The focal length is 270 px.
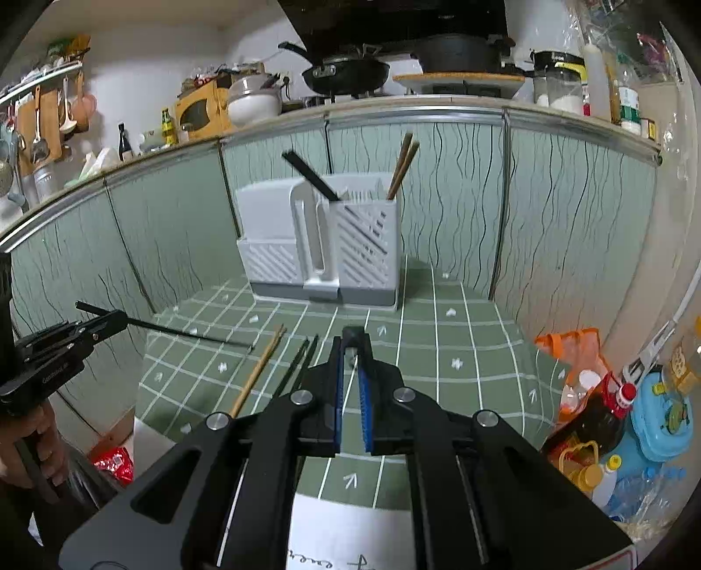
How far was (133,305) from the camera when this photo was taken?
0.63 m

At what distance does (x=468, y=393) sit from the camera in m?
0.25

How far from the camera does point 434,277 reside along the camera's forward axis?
1.486 ft

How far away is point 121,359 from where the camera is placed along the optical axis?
1.928 feet

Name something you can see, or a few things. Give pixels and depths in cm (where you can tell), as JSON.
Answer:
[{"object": "blue toy", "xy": [662, 417]}, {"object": "black chopstick", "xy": [311, 176], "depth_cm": 28.7}, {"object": "white slotted utensil holder", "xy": [324, 246], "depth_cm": 36.1}, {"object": "wooden chopstick", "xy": [257, 372], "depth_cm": 30.3}, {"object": "white paper", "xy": [351, 535]}, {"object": "red packet", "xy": [114, 463]}]

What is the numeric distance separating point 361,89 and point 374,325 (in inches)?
33.37

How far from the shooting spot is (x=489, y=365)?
275mm

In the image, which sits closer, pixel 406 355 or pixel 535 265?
pixel 406 355

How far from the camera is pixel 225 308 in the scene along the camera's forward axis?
16.96 inches

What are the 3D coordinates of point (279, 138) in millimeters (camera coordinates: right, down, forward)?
(-200, -418, 700)

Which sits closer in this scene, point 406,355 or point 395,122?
point 406,355

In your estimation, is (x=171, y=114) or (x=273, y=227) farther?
(x=171, y=114)

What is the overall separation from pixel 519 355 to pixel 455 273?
429 millimetres

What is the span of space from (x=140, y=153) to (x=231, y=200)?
66.0 centimetres

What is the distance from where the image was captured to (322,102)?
0.90 meters

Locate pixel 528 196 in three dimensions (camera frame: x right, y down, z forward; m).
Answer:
(0.399, -0.185, 0.477)

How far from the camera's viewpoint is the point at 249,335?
14.39 inches

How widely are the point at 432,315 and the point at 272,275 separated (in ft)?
0.81
